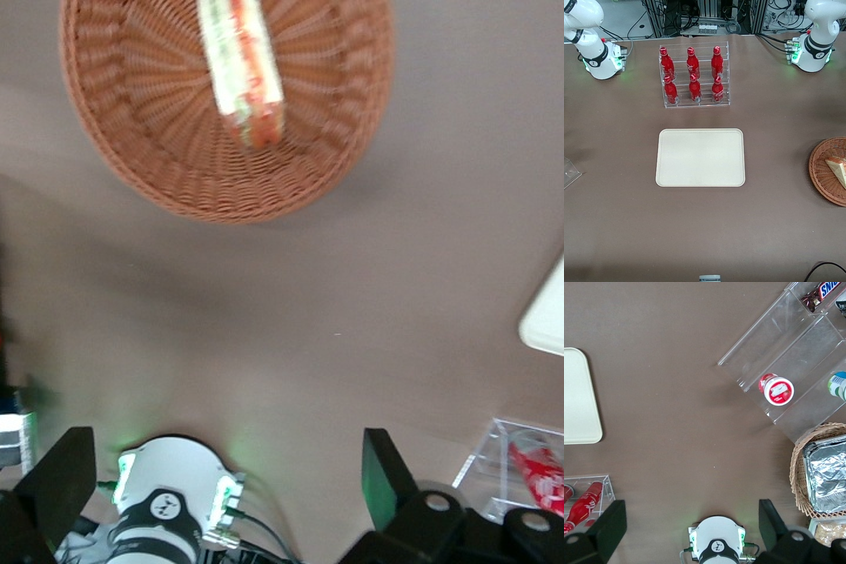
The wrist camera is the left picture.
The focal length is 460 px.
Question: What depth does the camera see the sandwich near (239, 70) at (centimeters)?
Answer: Approx. 35.6 centimeters.

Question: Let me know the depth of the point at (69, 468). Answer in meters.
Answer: Approx. 0.126 meters.

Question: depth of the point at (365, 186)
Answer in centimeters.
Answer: Approx. 49.8 centimeters.

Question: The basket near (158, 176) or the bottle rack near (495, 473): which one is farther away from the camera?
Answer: The bottle rack.

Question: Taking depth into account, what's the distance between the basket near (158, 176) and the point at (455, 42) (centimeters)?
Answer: Approx. 31.3 centimeters.

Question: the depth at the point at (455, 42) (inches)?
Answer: Approx. 17.0 inches.

